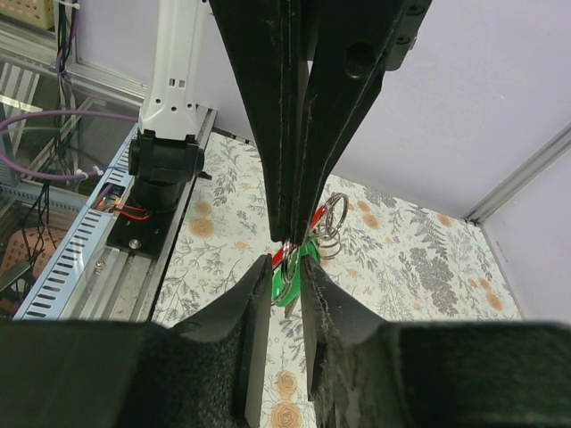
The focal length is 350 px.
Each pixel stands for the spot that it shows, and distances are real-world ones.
point column 133, row 232 to point column 288, row 126 dist:
43.3 centimeters
more distant of point column 133, row 232 / point column 288, row 126:
Point column 133, row 232
depth to point column 439, row 31:
65.1 centimeters
estimated depth of point column 455, row 13:
60.4 centimeters
distant one of point column 404, row 142, point column 362, row 254:
Point column 404, row 142
range to point column 235, row 247:
54.1 centimeters
